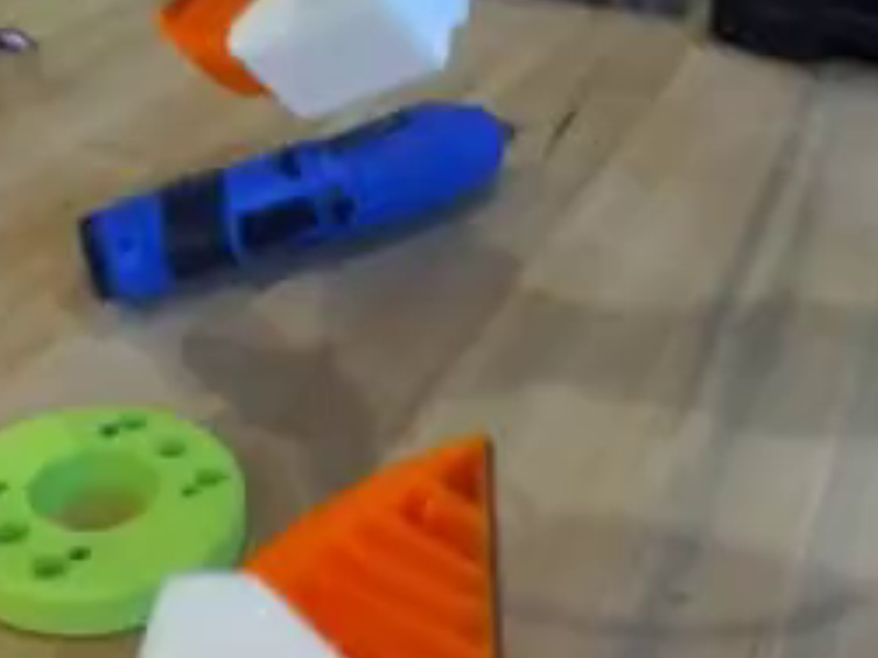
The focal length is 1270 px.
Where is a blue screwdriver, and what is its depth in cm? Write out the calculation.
Pixel: (358, 183)
Endpoints: (284, 151), (314, 247)
Apparent size = √((314 - 284)² + (247 - 151)²) = 101 px
Actual size ≈ 4.1 cm
Distance = focal length × actual size / apparent size = 1270 × 4.1 / 101 = 51.6 cm
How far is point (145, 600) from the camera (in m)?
0.359
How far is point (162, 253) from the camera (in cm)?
48.9
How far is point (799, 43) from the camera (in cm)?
78.0
